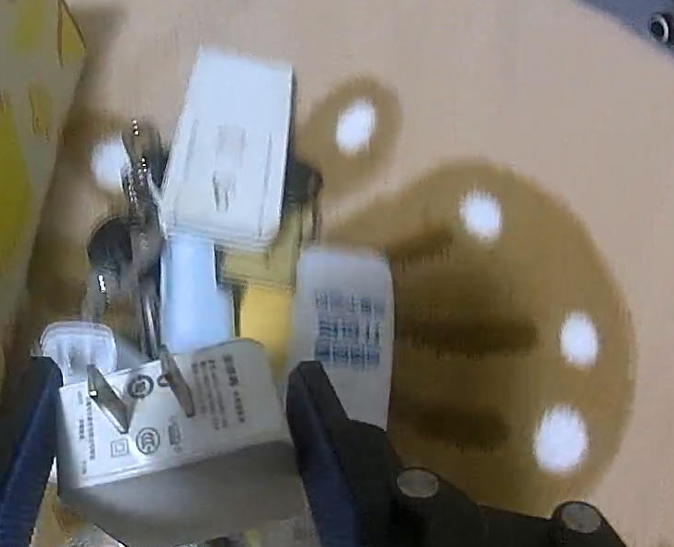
I want to know how far the grey charger seen at (177, 438) is from the point at (654, 223). Tell me briefly. Answer 'NOT_FOUND' if you can't see it. About 260 millimetres apart.
